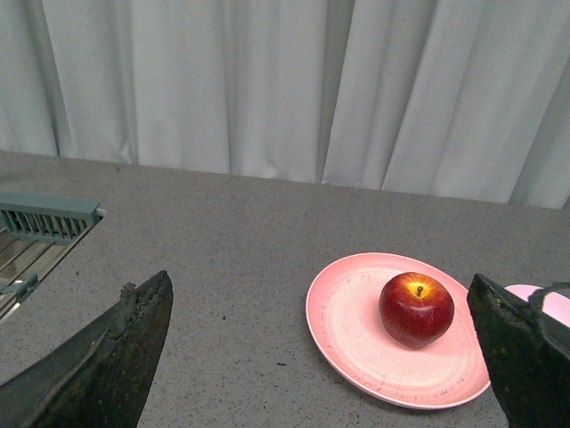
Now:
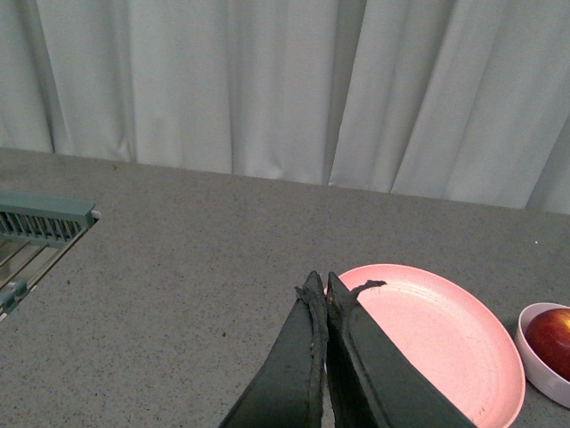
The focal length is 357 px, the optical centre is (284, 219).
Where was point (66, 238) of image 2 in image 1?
[72, 236]
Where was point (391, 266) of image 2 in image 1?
[379, 254]
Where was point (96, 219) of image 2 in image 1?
[101, 217]
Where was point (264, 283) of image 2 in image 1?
[260, 273]
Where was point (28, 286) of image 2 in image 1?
[39, 278]
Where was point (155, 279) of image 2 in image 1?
[158, 270]
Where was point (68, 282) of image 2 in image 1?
[77, 273]
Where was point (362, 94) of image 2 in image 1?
[351, 96]
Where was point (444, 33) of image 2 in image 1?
[426, 38]
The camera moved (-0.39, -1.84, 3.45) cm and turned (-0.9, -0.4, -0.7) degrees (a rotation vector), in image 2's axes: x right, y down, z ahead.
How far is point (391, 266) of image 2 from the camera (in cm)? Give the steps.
Match in image 1: (379, 254)
Lens distortion: small
Without the rotation = (379, 254) rotated by (0.9, 0.4, 0.7) degrees = (381, 250)
Parallax in y = 250 - 266 = -16 px
Pixels from centre = 250 - 219 = 31 px
Depth = (focal length * move down - pixels from centre * move ahead) / parallax = (357 * (-1.84) - 31 * 3.45) / (-16) = (-656.88 - 106.95) / (-16) = -763.83 / (-16) = 47.7 cm
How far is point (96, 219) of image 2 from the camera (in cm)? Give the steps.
Match in image 1: (101, 217)
Lens distortion: small
Without the rotation = (101, 217) rotated by (0.9, 0.4, 0.7) degrees = (104, 209)
Parallax in y = 209 - 219 = -10 px
Pixels from centre = 209 - 219 = -10 px
Depth = (focal length * move down - pixels from centre * move ahead) / parallax = (357 * (-1.84) - (-10) * 3.45) / (-10) = (-656.88 - (-34.5)) / (-10) = -622.38 / (-10) = 62.2 cm
